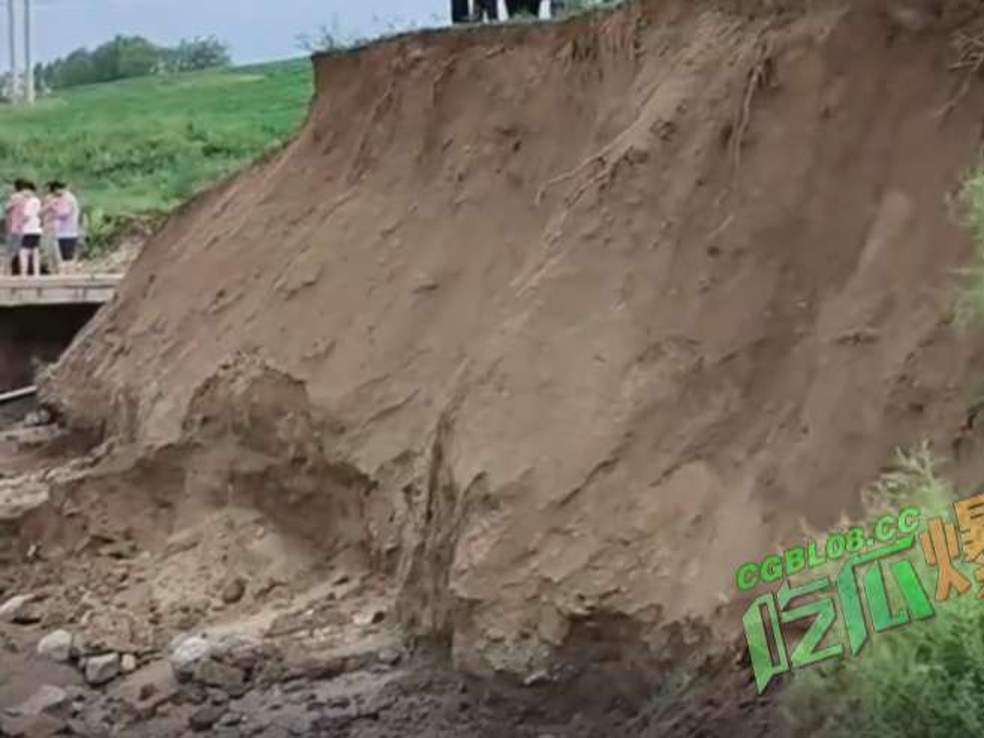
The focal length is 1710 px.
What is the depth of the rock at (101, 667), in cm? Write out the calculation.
Opposite edges: (82, 668), (121, 668)
True size ≈ 23.8 cm
Apparent size = 121 − 82 = 39 px
Distance = focal length × true size ÷ apparent size = 1710 × 23.8 ÷ 39 = 1043.5 cm
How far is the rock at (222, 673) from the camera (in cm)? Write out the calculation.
Opposite edges: (192, 669), (247, 680)
True size ≈ 31.4 cm
Apparent size = √((247 − 192)² + (680 − 669)²) = 56 px
Distance = focal length × true size ÷ apparent size = 1710 × 31.4 ÷ 56 = 958.8 cm
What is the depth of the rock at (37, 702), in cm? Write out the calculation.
Opposite edges: (17, 714), (64, 688)
True size ≈ 31.0 cm
Apparent size = √((64 − 17)² + (714 − 688)²) = 54 px
Distance = focal length × true size ÷ apparent size = 1710 × 31.0 ÷ 54 = 981.7 cm
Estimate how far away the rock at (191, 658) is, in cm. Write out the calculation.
Opposite edges: (206, 637), (173, 672)
True size ≈ 27.7 cm
Apparent size = √((206 − 173)² + (672 − 637)²) = 48 px
Distance = focal length × true size ÷ apparent size = 1710 × 27.7 ÷ 48 = 986.8 cm
